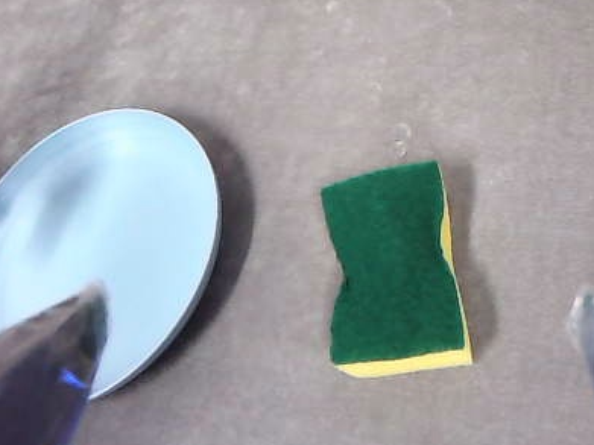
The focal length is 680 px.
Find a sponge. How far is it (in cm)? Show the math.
Position in the image: (400, 316)
Edge pixels: (375, 172), (403, 372)
Apparent span = √((403 - 375)² + (372 - 172)²) = 202 px
Physical span ≈ 10.2 cm
Distance from the camera = focal length × physical span / apparent span = 680 × 10.2 / 202 = 34.3 cm
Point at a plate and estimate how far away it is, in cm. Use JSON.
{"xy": [110, 202], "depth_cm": 45.2}
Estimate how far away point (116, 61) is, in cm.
52.1
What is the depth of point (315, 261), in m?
0.390
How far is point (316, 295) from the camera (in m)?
0.381
